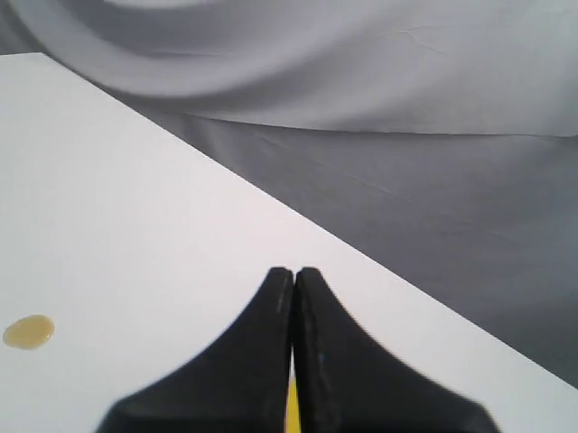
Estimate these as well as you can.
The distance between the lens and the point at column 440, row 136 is 43.5 inches.
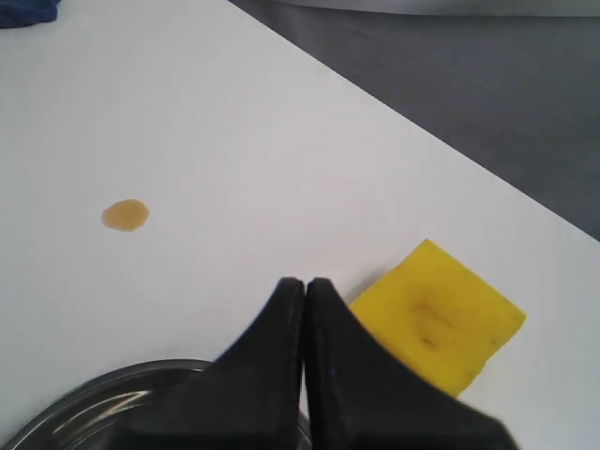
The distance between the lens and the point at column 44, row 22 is 26.5 inches.
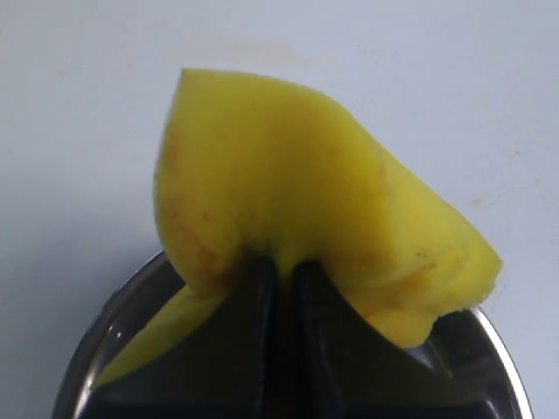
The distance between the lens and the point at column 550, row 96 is 16.5 inches.
